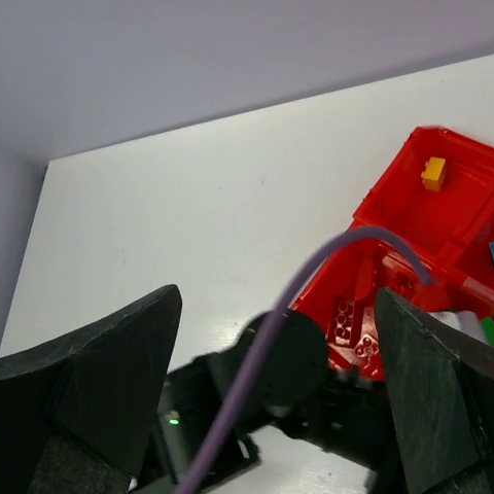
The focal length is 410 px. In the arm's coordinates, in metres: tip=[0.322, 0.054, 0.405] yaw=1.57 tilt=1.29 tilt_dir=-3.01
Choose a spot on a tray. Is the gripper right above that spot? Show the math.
Tray: pixel (395, 197)
Going straight down, the gripper lands at: (423, 372)
Error right in the image ≈ -0.005 m
Error up in the image ≈ 0.213 m
Image right, in the arm's axes = (cos(yaw), sin(yaw)) = (cos(1.57), sin(1.57)) = (0.001, 1.000)
Image up, in the arm's axes = (-sin(yaw), cos(yaw)) = (-1.000, 0.001)
Move = error right × image right + error up × image up = -0.005 × (0.001, 1.000) + 0.213 × (-1.000, 0.001) = (-0.213, -0.005) m
New position = tip + move = (0.322, 0.054) + (-0.213, -0.005) = (0.109, 0.049) m
Distance to move = √((-0.213)² + (-0.005)²) = 0.213 m
Lined up (within 0.02 m)? 0.213 ≥ 0.02, so no
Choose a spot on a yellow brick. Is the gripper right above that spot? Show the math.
Yellow brick: pixel (433, 171)
Going straight down, the gripper lands at: (423, 372)
Error right in the image ≈ 0.045 m
Error up in the image ≈ 0.241 m
Image right, in the arm's axes = (cos(yaw), sin(yaw)) = (cos(1.57), sin(1.57)) = (0.001, 1.000)
Image up, in the arm's axes = (-sin(yaw), cos(yaw)) = (-1.000, 0.001)
Move = error right × image right + error up × image up = 0.045 × (0.001, 1.000) + 0.241 × (-1.000, 0.001) = (-0.241, 0.045) m
New position = tip + move = (0.322, 0.054) + (-0.241, 0.045) = (0.081, 0.099) m
Distance to move = √((-0.241)² + 0.045²) = 0.245 m
Lined up (within 0.02 m)? 0.245 ≥ 0.02, so no
